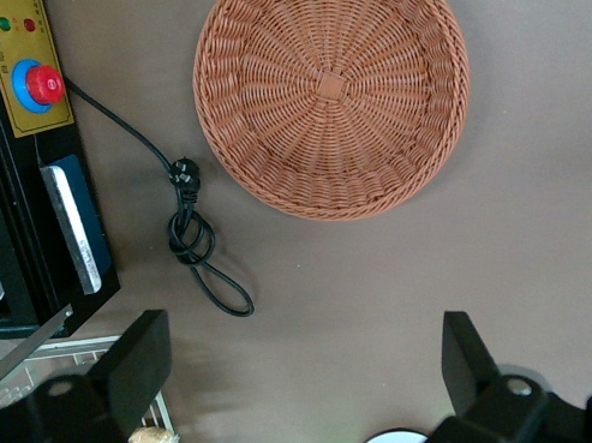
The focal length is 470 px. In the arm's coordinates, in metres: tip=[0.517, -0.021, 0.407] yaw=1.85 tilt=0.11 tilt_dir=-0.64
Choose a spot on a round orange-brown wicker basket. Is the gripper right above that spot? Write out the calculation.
Round orange-brown wicker basket: at (332, 64)
Spot straight below the gripper: (362, 136)
Gap right in the image ≈ -0.034 m
Gap up in the image ≈ 0.082 m
Image right, in the arm's axes = (cos(yaw), sin(yaw)) = (cos(1.85), sin(1.85)) = (-0.276, 0.961)
Image up, in the arm's axes = (-sin(yaw), cos(yaw)) = (-0.961, -0.276)
Move = gap right * image right + gap up * image up = -0.034 * (-0.276, 0.961) + 0.082 * (-0.961, -0.276) = (-0.069, -0.055) m
New position = tip + move = (0.517, -0.021) + (-0.069, -0.055) = (0.448, -0.076) m
Length of the move = sqrt((-0.069)^2 + (-0.055)^2) = 0.088 m
Lined up (within 0.02 m)? 0.088 >= 0.02, so no
